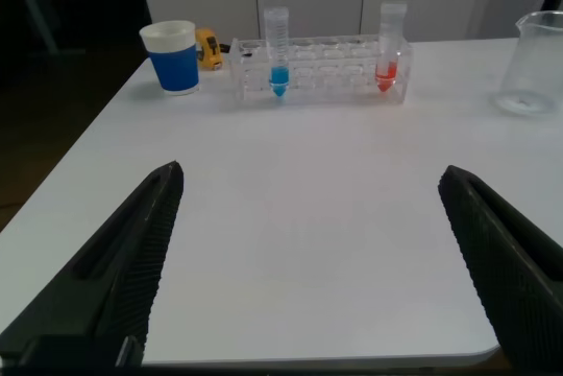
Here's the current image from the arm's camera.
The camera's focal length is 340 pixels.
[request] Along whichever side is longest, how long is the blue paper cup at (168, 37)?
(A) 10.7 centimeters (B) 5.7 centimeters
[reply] A
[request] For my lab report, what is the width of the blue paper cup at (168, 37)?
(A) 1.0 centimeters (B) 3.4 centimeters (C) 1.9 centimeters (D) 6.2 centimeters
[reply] D
